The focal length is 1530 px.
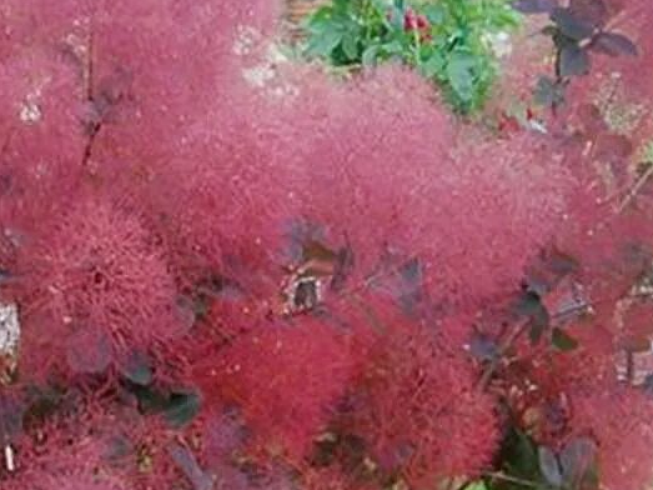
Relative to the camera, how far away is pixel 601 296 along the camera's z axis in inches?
66.6

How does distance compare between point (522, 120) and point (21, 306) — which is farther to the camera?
point (522, 120)

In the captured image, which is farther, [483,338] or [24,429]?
[483,338]

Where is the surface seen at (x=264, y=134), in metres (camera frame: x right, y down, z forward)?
(-0.06, -0.10, 1.35)

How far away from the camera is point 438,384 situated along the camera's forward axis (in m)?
1.54

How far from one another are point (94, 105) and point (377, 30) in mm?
2439

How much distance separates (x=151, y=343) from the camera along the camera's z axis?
131cm

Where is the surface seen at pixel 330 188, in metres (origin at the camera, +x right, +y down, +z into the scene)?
(0.00, -0.05, 1.39)

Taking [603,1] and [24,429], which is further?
[603,1]

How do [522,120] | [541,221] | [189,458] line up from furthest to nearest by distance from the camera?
[522,120] > [541,221] > [189,458]

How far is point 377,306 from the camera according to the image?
4.83 feet

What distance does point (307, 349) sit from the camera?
4.57 feet

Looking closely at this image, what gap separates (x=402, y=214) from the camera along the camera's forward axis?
142 centimetres

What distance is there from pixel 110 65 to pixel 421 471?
579 millimetres

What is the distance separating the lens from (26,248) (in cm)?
130

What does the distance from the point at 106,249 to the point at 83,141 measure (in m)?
0.11

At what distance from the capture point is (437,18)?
3.65 m

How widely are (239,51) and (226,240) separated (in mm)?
208

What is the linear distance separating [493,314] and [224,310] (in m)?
0.33

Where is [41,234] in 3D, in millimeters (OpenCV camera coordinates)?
(-242, -10, 1285)

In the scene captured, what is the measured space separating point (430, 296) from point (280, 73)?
0.30 metres

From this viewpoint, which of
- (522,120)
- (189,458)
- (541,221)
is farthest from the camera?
(522,120)

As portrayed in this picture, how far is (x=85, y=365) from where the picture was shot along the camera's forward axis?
1231 mm
